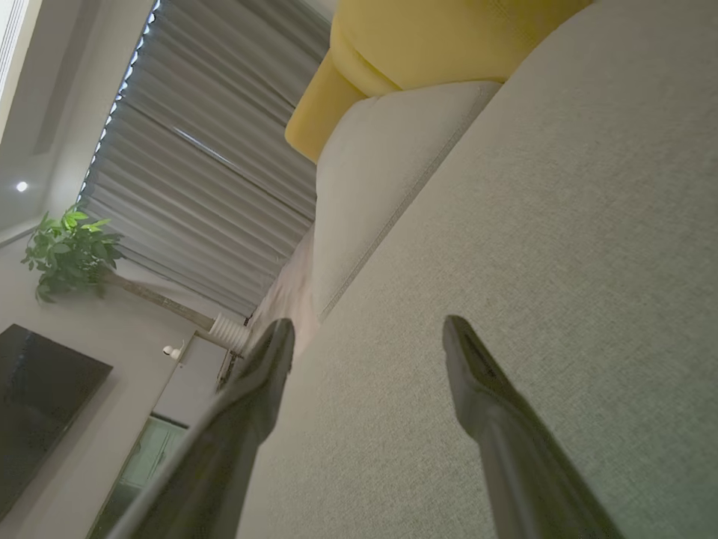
[request] Measure the straight-line distance from the surface at 180,301 to the surface at 148,46. Measure in cm. Leave out the unit.
[reply] 230
[request] Would you say the surface at 96,236 or the surface at 159,194 is farther from the camera?
[reply] surface at 159,194
[request] Can you tell if the surface at 148,46 is closer to the camera than the surface at 180,301? Reply YES or NO.
[reply] YES
[request] From the camera, how far is the surface at 339,45 in cm? Leave out the unit.
[reply] 168
[request] Does the gap between the lens and the surface at 147,158 exceed 600 cm? Reply YES or NO.
[reply] NO
[request] Looking at this photo, what's the depth of the surface at 696,126 in cm? Leave out the unit.
[reply] 18
[request] How much is the distance from the surface at 147,158 to the surface at 339,45 in cm? Leave out the unit.
[reply] 269
